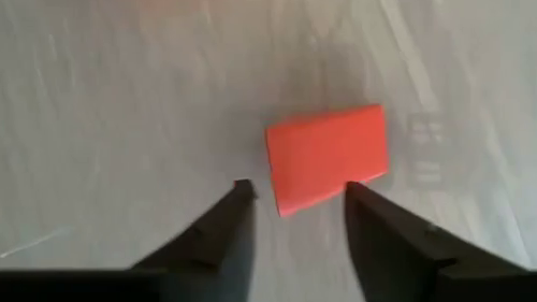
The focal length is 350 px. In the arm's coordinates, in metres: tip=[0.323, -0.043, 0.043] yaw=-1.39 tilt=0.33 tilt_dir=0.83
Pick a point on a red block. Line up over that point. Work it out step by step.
Red block: at (324, 147)
Spot straight below the gripper: (300, 191)
Error right in the picture: about 0.008 m
Error up in the picture: about 0.014 m
Picture right, in the arm's axes = (cos(yaw), sin(yaw)) = (cos(-1.39), sin(-1.39)) = (0.180, -0.984)
Picture up, in the arm's axes = (-sin(yaw), cos(yaw)) = (0.984, 0.180)
Move = error right * picture right + error up * picture up = 0.008 * (0.180, -0.984) + 0.014 * (0.984, 0.180) = (0.015, -0.005) m
Target = tip + move = (0.323, -0.043) + (0.015, -0.005) = (0.338, -0.048) m
Length of the move = sqrt(0.015^2 + (-0.005)^2) = 0.016 m
Lined up to begin with (within 0.02 m)? 0.016 < 0.02, so yes
